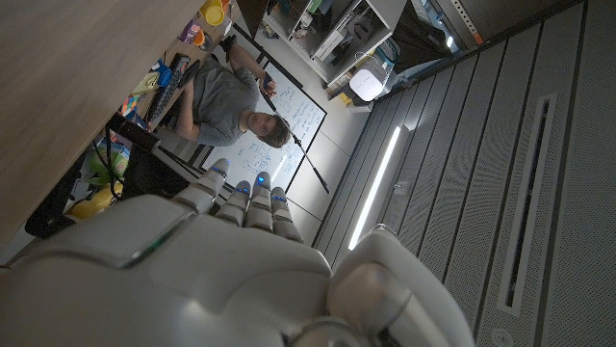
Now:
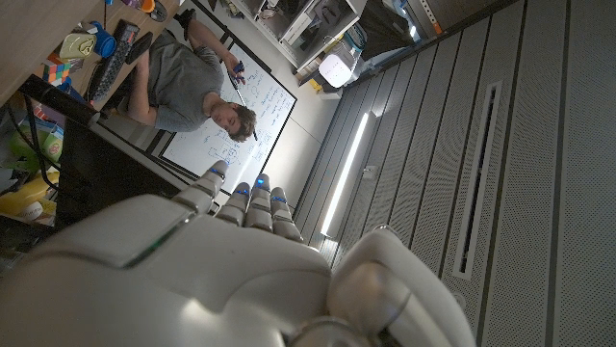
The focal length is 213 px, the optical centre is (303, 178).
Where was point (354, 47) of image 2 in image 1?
[386, 61]
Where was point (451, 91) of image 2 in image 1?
[495, 103]
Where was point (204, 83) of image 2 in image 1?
[241, 101]
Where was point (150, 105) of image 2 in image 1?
[194, 123]
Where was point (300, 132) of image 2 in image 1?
[329, 145]
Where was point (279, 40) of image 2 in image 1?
[311, 57]
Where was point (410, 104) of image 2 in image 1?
[447, 117]
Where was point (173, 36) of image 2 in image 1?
[217, 59]
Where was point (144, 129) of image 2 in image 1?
[187, 144]
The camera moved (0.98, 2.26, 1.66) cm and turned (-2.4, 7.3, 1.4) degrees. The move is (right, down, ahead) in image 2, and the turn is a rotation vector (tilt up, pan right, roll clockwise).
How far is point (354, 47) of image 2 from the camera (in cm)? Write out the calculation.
Match in image 1: (386, 61)
Lens distortion: small, but non-square pixels can throw off triangulation
Estimated depth ≈ 174.6 cm
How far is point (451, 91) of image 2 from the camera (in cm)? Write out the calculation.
Match in image 1: (495, 103)
Lens distortion: small, but non-square pixels can throw off triangulation
Estimated depth ≈ 136.2 cm
